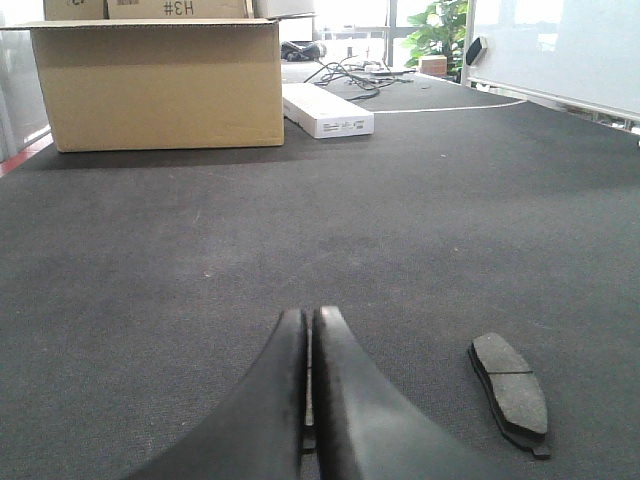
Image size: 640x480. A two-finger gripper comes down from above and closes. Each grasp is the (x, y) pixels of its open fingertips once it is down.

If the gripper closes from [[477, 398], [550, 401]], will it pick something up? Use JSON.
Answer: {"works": true}

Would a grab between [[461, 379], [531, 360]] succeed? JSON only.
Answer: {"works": true}

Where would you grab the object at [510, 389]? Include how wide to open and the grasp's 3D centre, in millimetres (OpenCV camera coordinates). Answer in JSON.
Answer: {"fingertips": [[468, 386], [549, 386]], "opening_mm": 58, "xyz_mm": [144, 120, 358]}

